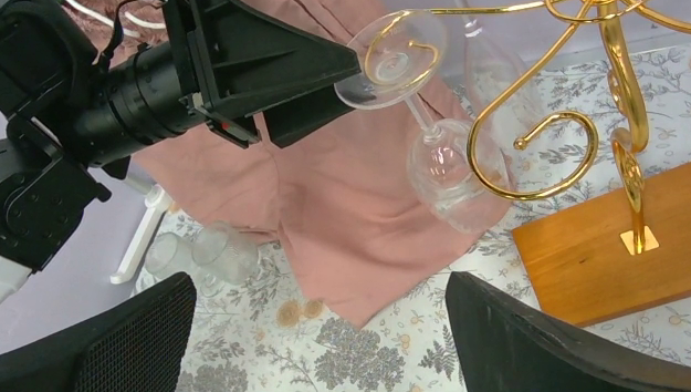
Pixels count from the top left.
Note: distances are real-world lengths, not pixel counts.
The straight-line distance between point (x=191, y=76) and point (x=21, y=312) is 690 millimeters.
The straight-line distance between point (x=169, y=291) and point (x=271, y=30) is 189 millimeters.
The straight-line distance between point (x=189, y=111) and point (x=634, y=243) is 421 millimeters.
Point (x=191, y=76) and point (x=21, y=312) differ in depth, and the closer of them is point (x=191, y=76).
The camera is separated from point (x=271, y=30) by 274 millimeters.
The camera is separated from point (x=634, y=243) by 464 millimeters.
